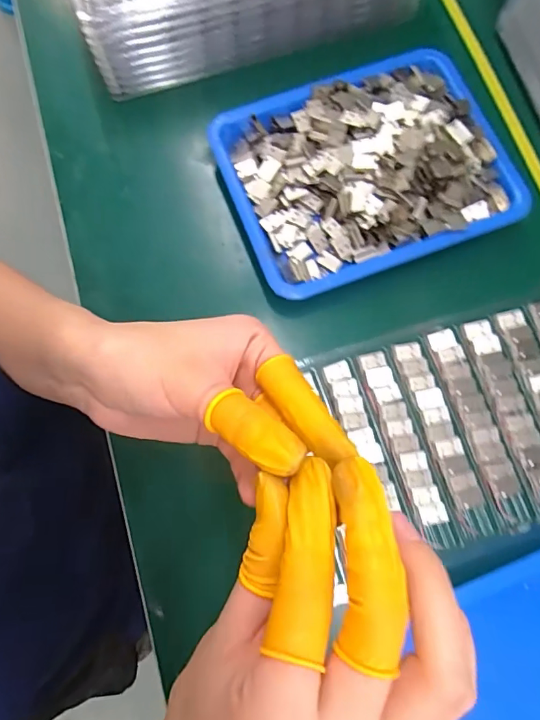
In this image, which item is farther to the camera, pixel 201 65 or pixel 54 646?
pixel 201 65

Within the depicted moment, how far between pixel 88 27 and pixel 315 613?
0.424 metres

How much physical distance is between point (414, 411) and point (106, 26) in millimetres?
375

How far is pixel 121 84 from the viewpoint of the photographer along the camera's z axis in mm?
416

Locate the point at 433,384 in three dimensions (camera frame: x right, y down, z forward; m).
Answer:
(0.121, 0.018, 0.350)

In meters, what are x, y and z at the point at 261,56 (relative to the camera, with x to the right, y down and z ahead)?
(-0.008, -0.282, 0.439)

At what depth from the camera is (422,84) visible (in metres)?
0.396

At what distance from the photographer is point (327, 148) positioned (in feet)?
1.255

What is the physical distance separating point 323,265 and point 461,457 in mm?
177

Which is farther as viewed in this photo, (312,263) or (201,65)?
(201,65)

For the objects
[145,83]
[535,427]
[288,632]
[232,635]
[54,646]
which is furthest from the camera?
[145,83]

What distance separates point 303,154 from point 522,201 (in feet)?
0.572

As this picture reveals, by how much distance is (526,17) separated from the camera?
40.3 centimetres

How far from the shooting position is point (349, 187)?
1.238 ft

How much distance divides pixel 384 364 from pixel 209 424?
0.207 meters

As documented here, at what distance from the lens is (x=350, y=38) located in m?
0.441

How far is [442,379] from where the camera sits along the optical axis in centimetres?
35.2

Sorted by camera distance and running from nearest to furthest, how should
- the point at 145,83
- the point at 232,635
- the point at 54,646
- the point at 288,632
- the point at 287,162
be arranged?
the point at 288,632 < the point at 232,635 < the point at 54,646 < the point at 287,162 < the point at 145,83

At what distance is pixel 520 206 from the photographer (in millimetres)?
369

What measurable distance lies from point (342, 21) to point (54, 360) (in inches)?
16.03

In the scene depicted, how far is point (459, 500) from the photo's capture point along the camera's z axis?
32.9 centimetres

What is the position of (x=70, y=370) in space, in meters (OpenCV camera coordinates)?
(-0.092, 0.005, 0.213)

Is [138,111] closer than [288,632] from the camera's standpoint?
No
